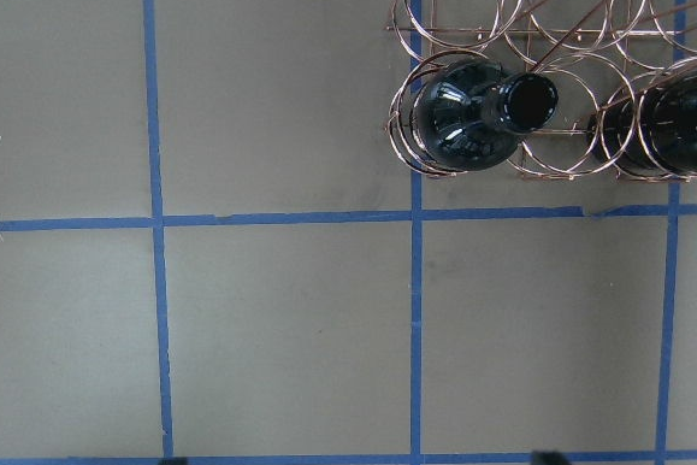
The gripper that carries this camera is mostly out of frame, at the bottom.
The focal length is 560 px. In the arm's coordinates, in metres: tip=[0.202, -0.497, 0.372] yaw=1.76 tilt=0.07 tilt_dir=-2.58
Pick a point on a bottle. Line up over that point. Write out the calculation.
Bottle: at (476, 110)
Spot straight below the gripper: (337, 301)
Gap right in the picture: about 0.081 m
Gap up in the picture: about 0.135 m
Picture right, in the arm's axes = (cos(yaw), sin(yaw)) = (cos(1.76), sin(1.76)) = (-0.188, 0.982)
Picture up, in the arm's axes = (-sin(yaw), cos(yaw)) = (-0.982, -0.188)
Move = gap right * picture right + gap up * picture up = 0.081 * (-0.188, 0.982) + 0.135 * (-0.982, -0.188) = (-0.148, 0.054) m
Goal = tip + move = (0.202, -0.497) + (-0.148, 0.054) = (0.054, -0.443) m
Length of the move = sqrt((-0.148)^2 + 0.054^2) = 0.158 m
Lined up already (within 0.02 m)? 0.158 >= 0.02, so no
